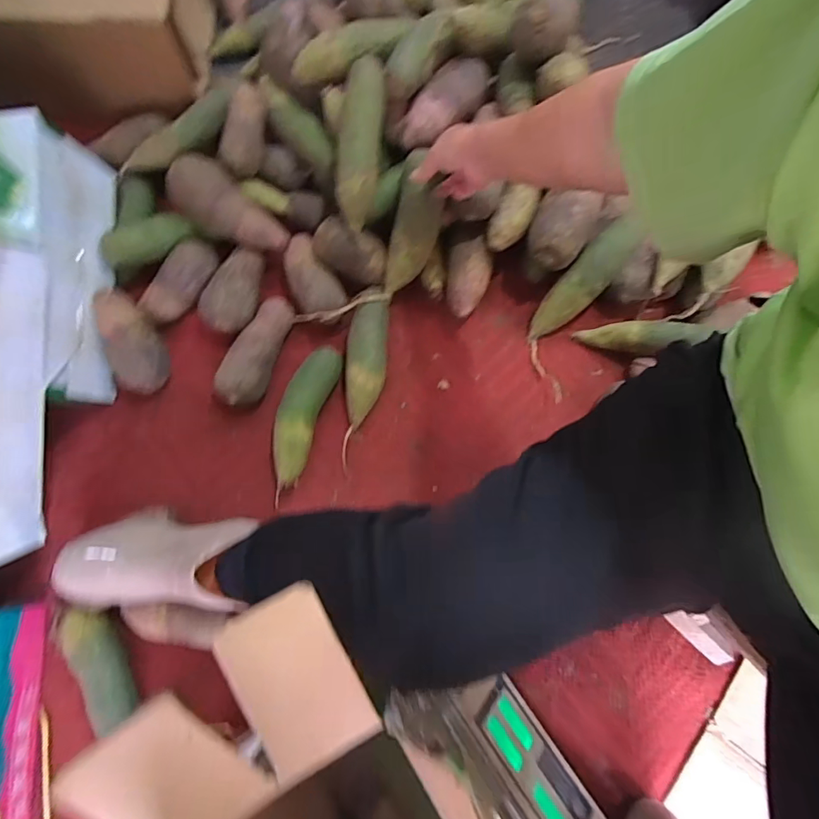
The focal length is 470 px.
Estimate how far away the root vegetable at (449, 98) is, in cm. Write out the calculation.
Opposite edges: (483, 61), (405, 149)
Real size ≈ 16.1 cm
Size in the image = √((483 - 405)² + (149 - 61)²) = 118 px
Distance = focal length · real size / size in the image = 470 · 16.1 / 118 = 64.1 cm
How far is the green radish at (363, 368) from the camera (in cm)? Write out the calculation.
Opposite edges: (353, 313), (345, 469)
Real size ≈ 22.6 cm
Size in the image = √((353 - 345)² + (469 - 313)²) = 156 px
Distance = focal length · real size / size in the image = 470 · 22.6 / 156 = 68.1 cm
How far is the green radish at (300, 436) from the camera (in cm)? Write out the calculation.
Opposite edges: (338, 350), (275, 508)
Real size ≈ 24.5 cm
Size in the image = √((338 - 275)² + (508 - 350)²) = 170 px
Distance = focal length · real size / size in the image = 470 · 24.5 / 170 = 67.7 cm
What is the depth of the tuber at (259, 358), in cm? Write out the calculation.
Opposite edges: (282, 297), (228, 406)
Real size ≈ 17.8 cm
Size in the image = √((282 - 228)² + (406 - 297)²) = 122 px
Distance = focal length · real size / size in the image = 470 · 17.8 / 122 = 68.6 cm
